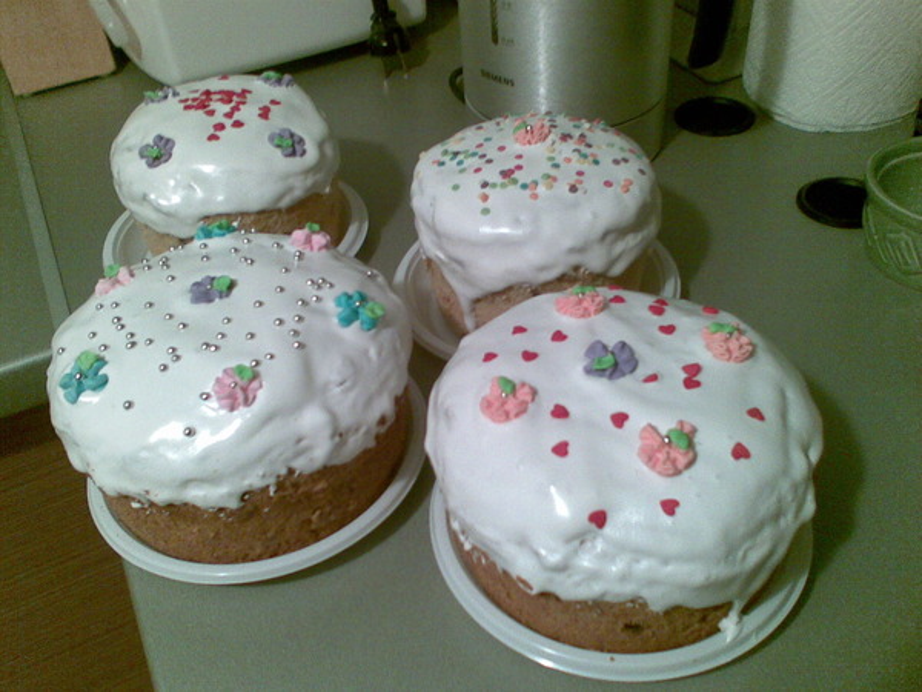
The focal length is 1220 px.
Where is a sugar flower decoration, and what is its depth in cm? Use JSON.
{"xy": [506, 400], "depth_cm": 54.0}
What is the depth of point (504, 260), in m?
0.656
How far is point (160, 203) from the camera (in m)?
0.711
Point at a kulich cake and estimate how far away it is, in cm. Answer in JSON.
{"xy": [623, 465], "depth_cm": 51.7}
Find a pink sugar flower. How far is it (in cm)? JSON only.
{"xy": [667, 448], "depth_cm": 51.3}
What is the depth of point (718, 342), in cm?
55.6
